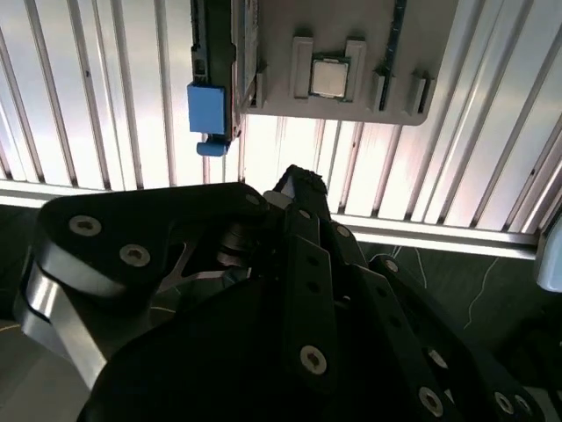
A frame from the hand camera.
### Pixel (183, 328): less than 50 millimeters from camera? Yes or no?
no

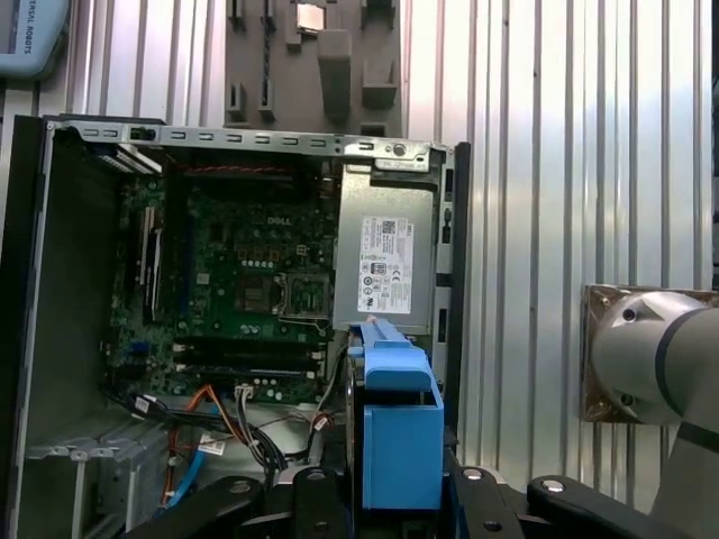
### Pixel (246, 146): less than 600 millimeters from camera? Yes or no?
yes

